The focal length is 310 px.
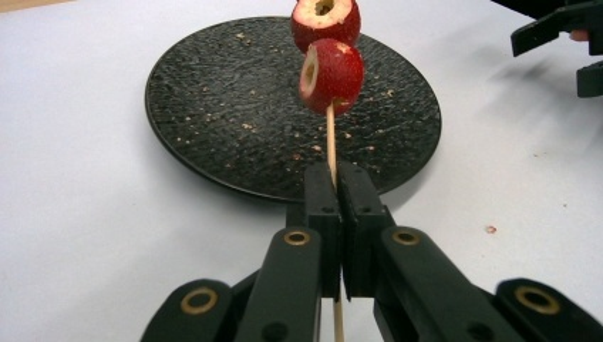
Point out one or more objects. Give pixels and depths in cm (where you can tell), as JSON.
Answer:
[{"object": "thin wooden skewer", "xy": [330, 140]}, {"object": "plate", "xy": [235, 134], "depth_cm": 20.1}]

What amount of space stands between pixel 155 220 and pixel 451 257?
168 mm

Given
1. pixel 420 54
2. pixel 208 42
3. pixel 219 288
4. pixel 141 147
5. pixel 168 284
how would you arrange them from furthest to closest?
pixel 420 54 → pixel 208 42 → pixel 141 147 → pixel 168 284 → pixel 219 288

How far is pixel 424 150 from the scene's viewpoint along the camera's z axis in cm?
19.8

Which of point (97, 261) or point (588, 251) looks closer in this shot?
point (97, 261)

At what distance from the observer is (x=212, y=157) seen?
17.7cm

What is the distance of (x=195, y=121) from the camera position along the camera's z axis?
198 millimetres

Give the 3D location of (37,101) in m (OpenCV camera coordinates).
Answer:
(-0.188, -0.049, 0.218)

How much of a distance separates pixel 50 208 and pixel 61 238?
0.022 meters

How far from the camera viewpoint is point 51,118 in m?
0.209

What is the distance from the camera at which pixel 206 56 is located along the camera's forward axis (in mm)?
245

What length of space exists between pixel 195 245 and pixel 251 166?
0.174 ft

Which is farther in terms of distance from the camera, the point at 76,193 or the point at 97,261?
the point at 76,193

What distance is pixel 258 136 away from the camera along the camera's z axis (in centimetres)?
20.4

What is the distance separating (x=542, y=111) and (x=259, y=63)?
0.261 meters

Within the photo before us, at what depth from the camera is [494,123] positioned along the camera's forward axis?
0.262 m

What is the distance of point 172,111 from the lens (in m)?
0.197

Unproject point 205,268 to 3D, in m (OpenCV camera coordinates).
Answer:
(-0.049, 0.049, 0.156)
